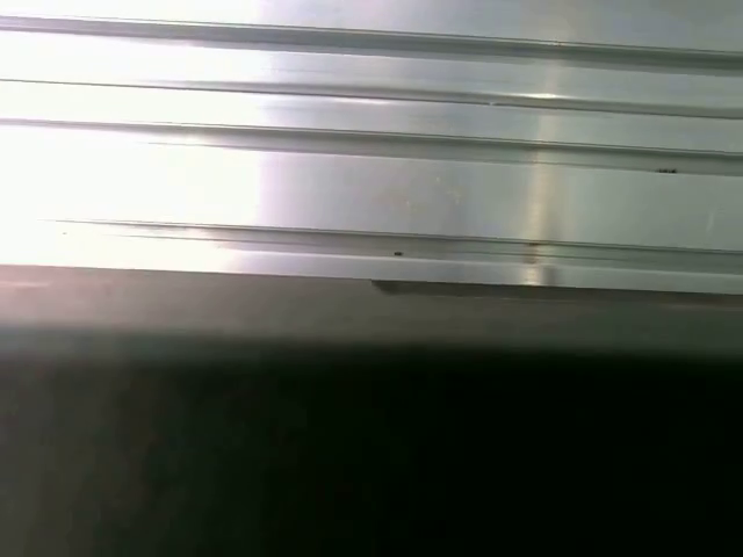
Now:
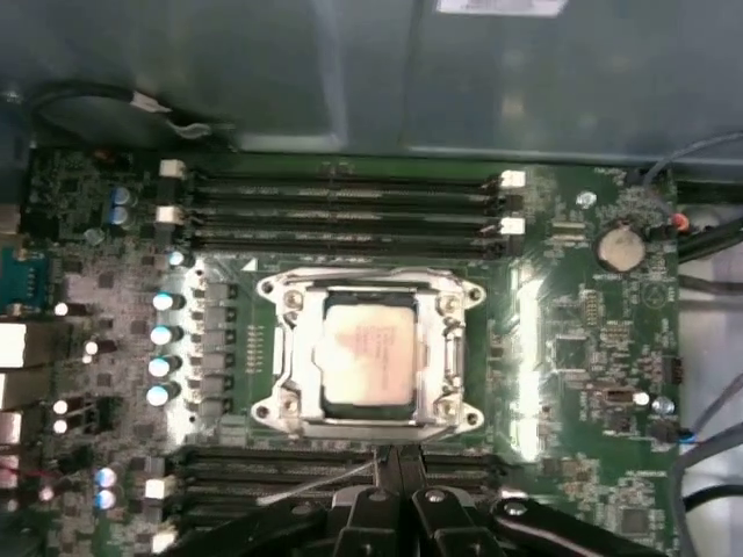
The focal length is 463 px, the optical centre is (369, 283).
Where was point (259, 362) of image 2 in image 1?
out of view
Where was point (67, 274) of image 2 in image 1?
out of view
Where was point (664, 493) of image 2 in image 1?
out of view
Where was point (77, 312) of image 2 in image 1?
out of view
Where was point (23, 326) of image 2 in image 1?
out of view
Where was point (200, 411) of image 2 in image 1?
out of view
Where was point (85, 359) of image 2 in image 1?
out of view
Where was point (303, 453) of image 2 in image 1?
out of view
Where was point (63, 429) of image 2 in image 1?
out of view
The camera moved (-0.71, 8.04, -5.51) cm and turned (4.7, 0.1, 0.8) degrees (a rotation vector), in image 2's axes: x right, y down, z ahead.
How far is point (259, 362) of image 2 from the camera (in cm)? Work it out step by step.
Match in image 1: out of view, so can't triangulate
Estimated depth: about 20.7 cm
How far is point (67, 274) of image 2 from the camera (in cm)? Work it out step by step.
Match in image 1: out of view, so can't triangulate
Estimated depth: about 20.9 cm
